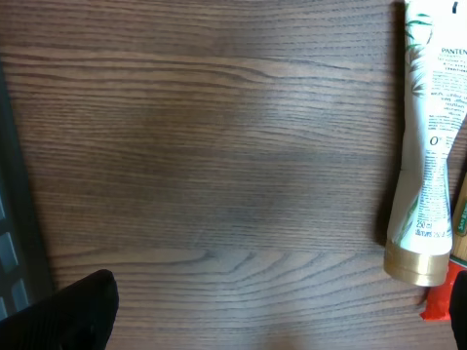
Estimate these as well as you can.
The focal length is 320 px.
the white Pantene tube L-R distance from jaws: right by 5in
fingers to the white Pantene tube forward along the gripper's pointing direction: 7in
